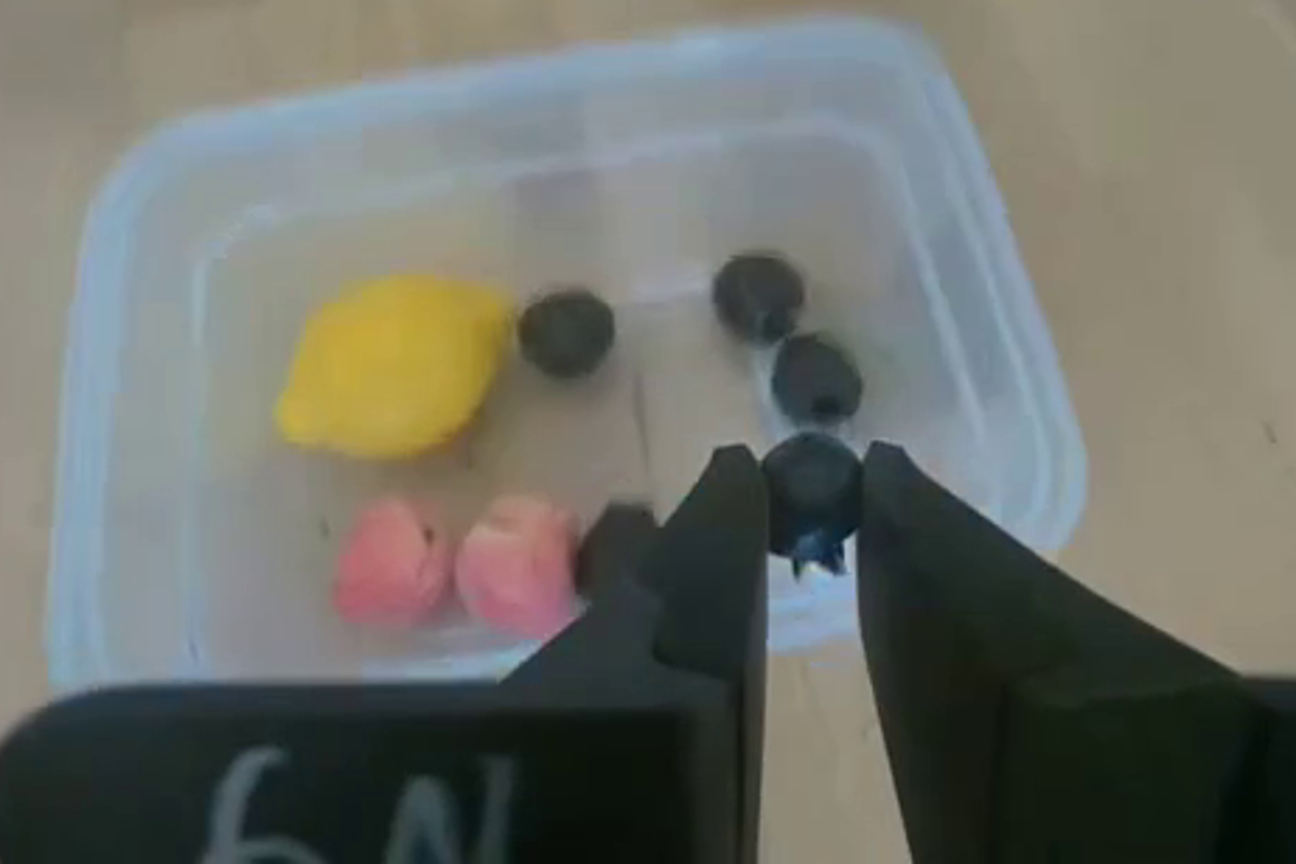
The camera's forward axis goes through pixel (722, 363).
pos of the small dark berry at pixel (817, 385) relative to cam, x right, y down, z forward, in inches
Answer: (1.0, 0.3, 9.7)
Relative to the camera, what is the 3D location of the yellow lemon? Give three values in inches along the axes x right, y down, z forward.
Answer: (-3.2, -0.2, 9.0)
